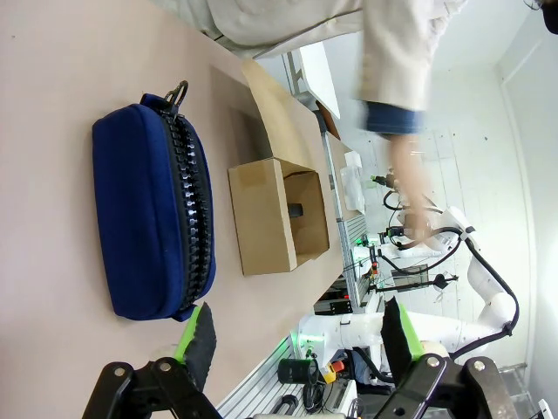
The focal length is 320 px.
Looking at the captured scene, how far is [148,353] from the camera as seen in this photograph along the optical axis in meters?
0.304

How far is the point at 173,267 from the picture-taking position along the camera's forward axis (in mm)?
251

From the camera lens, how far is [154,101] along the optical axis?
281 mm

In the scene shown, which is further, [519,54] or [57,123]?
[519,54]

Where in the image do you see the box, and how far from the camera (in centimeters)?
(261, 229), 50.0 centimeters

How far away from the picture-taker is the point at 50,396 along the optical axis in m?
0.187

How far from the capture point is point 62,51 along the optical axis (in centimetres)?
24.3

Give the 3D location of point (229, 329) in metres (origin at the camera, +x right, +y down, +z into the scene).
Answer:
(-0.076, 0.175, 0.456)

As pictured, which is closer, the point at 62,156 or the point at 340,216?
the point at 62,156

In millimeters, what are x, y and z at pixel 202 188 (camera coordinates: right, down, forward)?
(-71, -24, 286)

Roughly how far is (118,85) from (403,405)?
1.290ft

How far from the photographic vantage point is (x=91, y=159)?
0.917 feet

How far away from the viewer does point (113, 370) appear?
0.291 feet

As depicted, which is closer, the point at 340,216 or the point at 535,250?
the point at 340,216

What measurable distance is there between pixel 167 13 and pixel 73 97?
0.833 feet

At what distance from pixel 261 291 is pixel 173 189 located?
357 millimetres

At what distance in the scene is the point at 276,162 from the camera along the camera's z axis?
0.493m

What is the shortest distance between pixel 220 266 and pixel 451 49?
10.071ft
